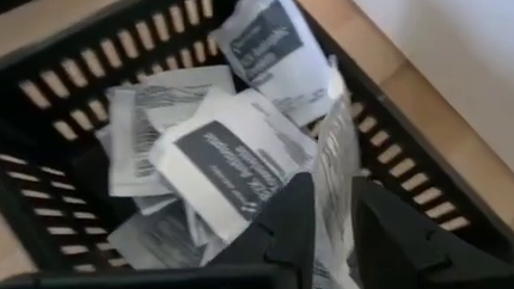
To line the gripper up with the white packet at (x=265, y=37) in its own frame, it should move 0.024 m to the left and 0.035 m up.
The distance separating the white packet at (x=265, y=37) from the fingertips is 0.071 m.
